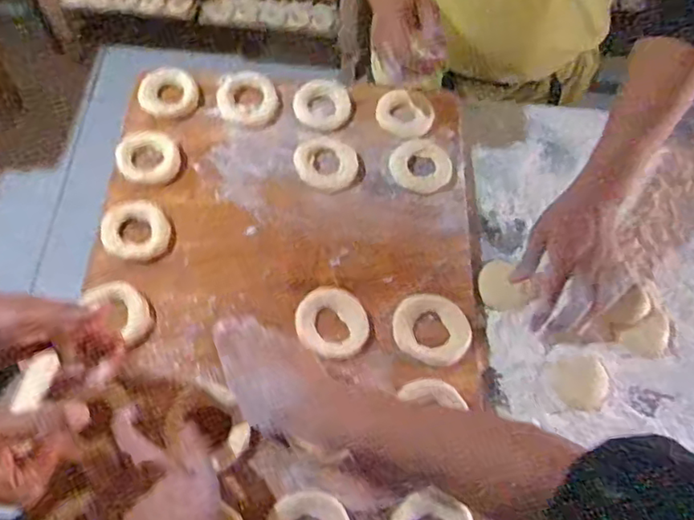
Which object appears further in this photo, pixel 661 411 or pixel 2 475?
pixel 661 411

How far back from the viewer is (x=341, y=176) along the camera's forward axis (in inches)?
29.02

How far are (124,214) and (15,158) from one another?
1.394 m

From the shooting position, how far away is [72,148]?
1946 mm

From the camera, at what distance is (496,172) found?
79.3cm

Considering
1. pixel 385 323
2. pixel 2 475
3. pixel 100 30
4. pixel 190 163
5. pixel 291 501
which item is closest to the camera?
pixel 2 475

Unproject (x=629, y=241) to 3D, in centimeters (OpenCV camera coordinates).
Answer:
(35.3, -2.4, 76.1)

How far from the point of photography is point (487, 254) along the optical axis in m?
0.736

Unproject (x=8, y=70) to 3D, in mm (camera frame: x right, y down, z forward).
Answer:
(-987, -554, 1776)

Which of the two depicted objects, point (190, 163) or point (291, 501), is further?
point (190, 163)

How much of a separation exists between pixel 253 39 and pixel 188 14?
0.237 m

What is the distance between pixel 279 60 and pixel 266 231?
141.1 cm

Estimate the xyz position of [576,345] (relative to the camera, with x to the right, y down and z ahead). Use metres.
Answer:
(0.254, 0.095, 0.675)

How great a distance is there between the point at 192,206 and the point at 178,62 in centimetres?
147.5

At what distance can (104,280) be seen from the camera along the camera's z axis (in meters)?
0.653

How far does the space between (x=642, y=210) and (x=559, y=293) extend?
0.210m

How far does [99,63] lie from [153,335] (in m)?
1.597

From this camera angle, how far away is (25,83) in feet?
5.966

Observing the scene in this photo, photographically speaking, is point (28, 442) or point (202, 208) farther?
point (202, 208)

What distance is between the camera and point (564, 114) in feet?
2.759

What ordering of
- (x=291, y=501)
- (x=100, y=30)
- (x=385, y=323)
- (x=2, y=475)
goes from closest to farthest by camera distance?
(x=2, y=475) → (x=291, y=501) → (x=385, y=323) → (x=100, y=30)

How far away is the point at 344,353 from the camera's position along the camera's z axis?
63.9 centimetres

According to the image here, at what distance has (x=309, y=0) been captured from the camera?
5.842 ft
